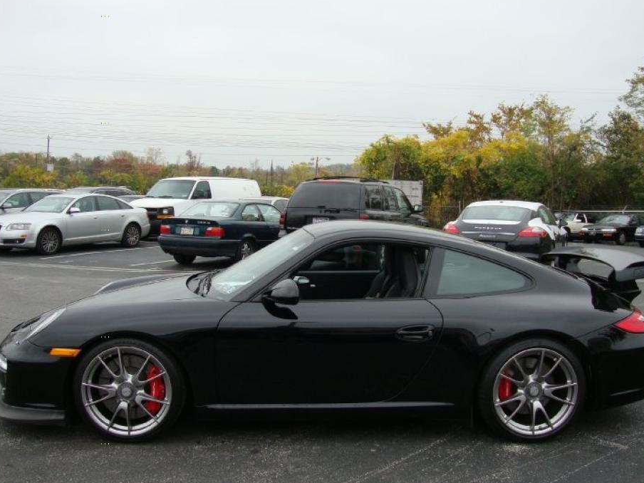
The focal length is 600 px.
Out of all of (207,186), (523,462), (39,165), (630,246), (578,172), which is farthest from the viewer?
(39,165)

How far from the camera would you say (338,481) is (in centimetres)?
323

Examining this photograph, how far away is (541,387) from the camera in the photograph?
3.77 meters

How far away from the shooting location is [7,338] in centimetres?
399

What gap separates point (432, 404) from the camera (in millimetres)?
3713

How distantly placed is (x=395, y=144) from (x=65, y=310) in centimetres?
2642

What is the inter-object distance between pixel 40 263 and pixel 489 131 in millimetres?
44865

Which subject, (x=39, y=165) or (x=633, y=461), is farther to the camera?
(x=39, y=165)

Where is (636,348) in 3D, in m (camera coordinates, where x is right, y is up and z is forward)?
(2.02, -0.68, 3.86)

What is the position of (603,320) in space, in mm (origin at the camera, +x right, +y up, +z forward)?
(1800, -504, 3859)

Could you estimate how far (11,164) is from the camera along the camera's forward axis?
6165cm

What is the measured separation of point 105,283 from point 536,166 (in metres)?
27.8

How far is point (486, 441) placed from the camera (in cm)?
380

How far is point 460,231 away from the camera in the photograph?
11.7 metres

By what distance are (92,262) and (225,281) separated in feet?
32.7

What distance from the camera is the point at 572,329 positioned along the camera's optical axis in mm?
3771

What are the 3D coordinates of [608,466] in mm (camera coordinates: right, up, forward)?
(1651, -1301, 3461)

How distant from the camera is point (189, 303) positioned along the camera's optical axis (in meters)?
3.75

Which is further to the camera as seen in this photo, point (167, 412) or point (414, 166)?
point (414, 166)

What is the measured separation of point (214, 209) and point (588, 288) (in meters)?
9.67

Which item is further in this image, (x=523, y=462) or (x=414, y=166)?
(x=414, y=166)

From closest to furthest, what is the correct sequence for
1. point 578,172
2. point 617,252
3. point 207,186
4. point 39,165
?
point 617,252, point 207,186, point 578,172, point 39,165

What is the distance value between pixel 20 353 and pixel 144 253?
1185 cm
